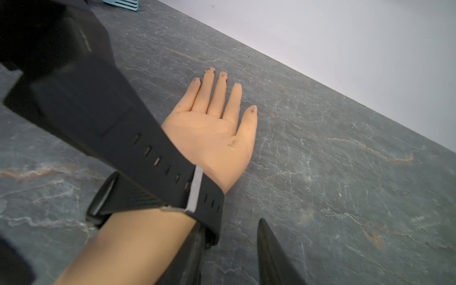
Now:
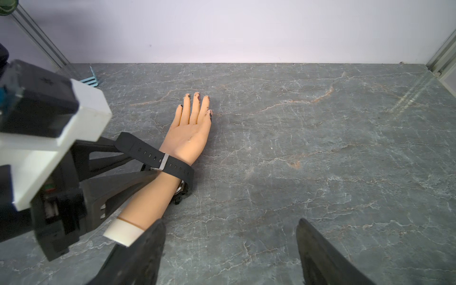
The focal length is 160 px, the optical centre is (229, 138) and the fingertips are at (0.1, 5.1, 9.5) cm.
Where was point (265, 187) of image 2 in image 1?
[330, 254]
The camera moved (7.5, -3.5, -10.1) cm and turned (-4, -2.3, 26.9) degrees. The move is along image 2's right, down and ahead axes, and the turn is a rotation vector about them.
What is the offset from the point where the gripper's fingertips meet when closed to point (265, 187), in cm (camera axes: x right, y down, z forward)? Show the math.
Same point in image 1: (330, 254)
Lens distortion: small
Corrected for the turn = (330, 254) rotated by (4, 2.3, -26.9) degrees = (375, 183)
Parallax in x = 375 - 265 = 110 px
Pixels from centre = 375 - 229 = 146 px
Depth = (focal length * move right - pixels from centre * move ahead) / parallax = (160 * 7.5 - 146 * (-10.1)) / 110 = (1200 - (-1474.6)) / 110 = 2674.6 / 110 = 24.3 cm
Right of the camera ~ 5.5 cm
Down from the camera ~ 6.9 cm
From the fingertips = (right, down, depth) - fingertips = (5.5, 6.9, 24.3) - (0.1, 5.1, 9.5) = (5.4, 1.8, 14.8) cm
Is that point where the fingertips would close? no
